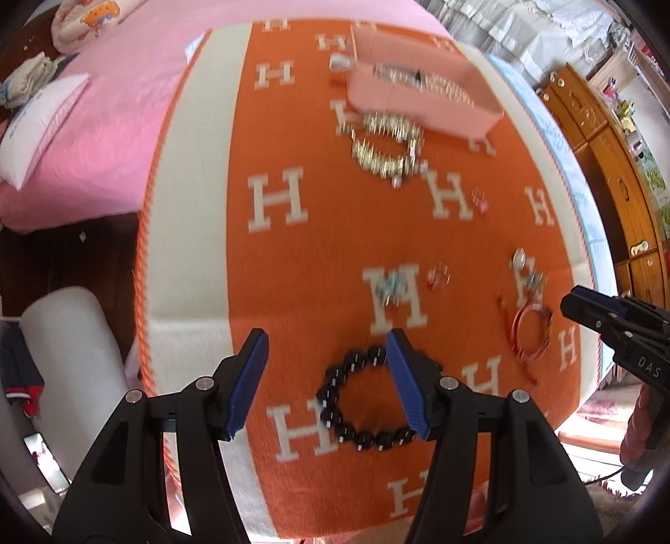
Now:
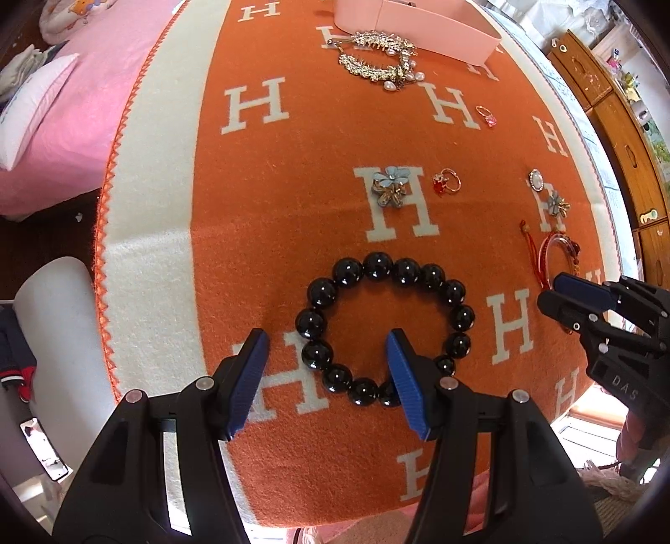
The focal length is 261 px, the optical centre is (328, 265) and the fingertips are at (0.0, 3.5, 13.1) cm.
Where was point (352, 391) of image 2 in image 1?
[356, 440]
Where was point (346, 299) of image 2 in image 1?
[354, 378]
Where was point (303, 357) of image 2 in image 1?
[321, 417]
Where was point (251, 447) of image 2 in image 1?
[277, 478]
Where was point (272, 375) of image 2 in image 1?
[297, 429]
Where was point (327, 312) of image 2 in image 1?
[339, 387]
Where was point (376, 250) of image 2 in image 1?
[377, 341]
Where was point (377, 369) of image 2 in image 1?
[374, 426]
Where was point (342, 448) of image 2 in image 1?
[346, 478]
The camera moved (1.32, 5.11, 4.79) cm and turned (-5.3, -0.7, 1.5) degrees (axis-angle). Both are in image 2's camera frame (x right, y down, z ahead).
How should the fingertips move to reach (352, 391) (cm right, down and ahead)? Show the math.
Same point in image 1: (356, 440)
Lens distortion: too large to triangulate
Depth by eye ≈ 13.1 cm
Right of the camera ≈ 1.3 cm
Down from the camera ≈ 7.0 cm
Offset = (right, down, depth) − fingertips = (1.3, 7.0, 13.1) − (0.0, 3.5, 13.1) = (1.3, 3.5, 0.0) cm
Would closing now pinch that exact spot? no
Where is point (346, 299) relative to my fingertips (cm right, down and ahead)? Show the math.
Same point in image 1: (354, 378)
Lens distortion: too large to triangulate
Depth by eye ≈ 14.9 cm
Right of the camera = (x − centre x) × depth / focal length = (346 − 328) × 14.9 / 261 = 1.0 cm
Down from the camera = (y − centre y) × depth / focal length = (299 − 265) × 14.9 / 261 = 1.9 cm
Offset = (right, down, depth) − fingertips = (1.0, 1.9, 14.9) − (0.0, 3.5, 13.1) = (1.0, -1.6, 1.8) cm
Would closing now pinch that exact spot? no
